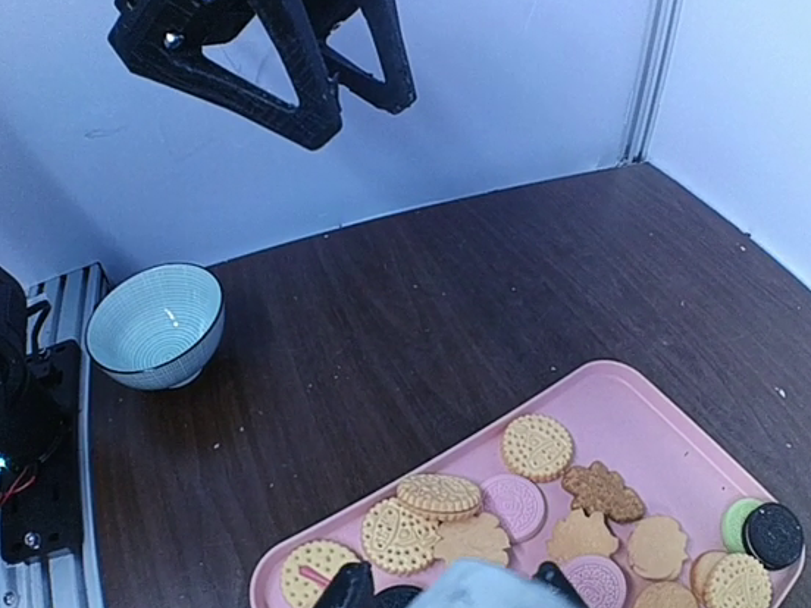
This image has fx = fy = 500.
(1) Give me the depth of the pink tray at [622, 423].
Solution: The pink tray at [622, 423] sits about 0.334 meters away.
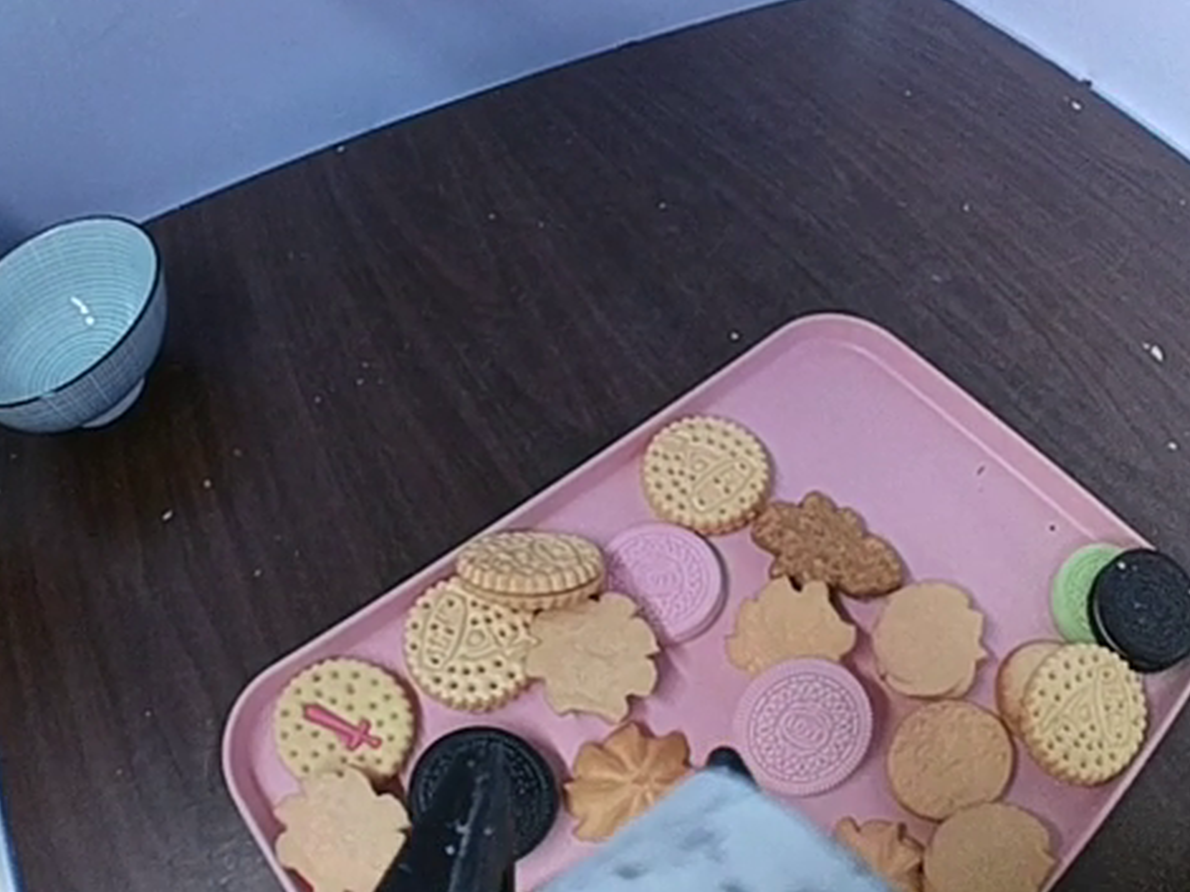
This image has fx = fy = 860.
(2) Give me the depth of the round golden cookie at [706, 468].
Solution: The round golden cookie at [706, 468] sits about 0.310 meters away.
